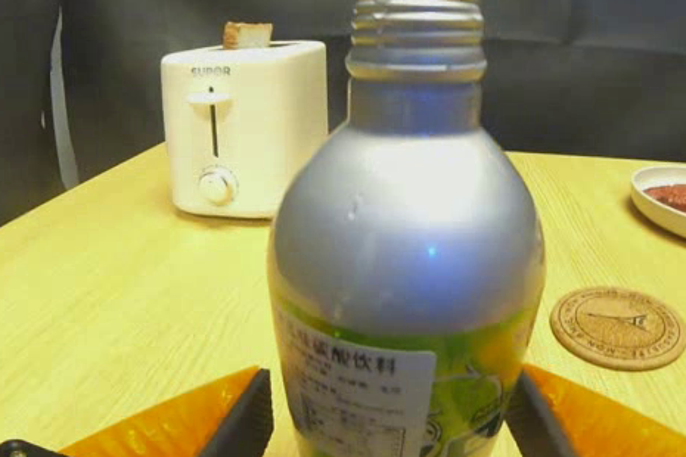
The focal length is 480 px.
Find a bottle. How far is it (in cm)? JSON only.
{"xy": [404, 273], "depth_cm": 8.5}
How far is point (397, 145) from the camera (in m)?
0.09
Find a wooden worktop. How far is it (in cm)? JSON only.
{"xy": [28, 332], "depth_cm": 22.5}
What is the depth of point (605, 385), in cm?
21.8
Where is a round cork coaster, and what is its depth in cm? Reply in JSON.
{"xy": [618, 328], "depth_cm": 25.9}
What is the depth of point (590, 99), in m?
0.68
